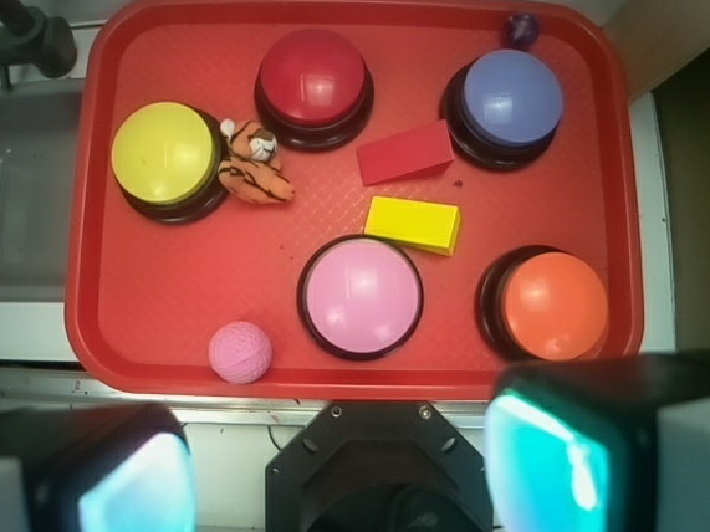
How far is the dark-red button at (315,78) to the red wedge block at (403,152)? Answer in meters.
0.078 m
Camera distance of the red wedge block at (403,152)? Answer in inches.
11.6 in
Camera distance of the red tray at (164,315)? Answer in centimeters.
29.1 cm
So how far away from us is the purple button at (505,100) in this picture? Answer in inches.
11.0 in
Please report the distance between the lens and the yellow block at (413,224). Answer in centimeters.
28.8 cm
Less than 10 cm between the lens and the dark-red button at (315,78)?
no
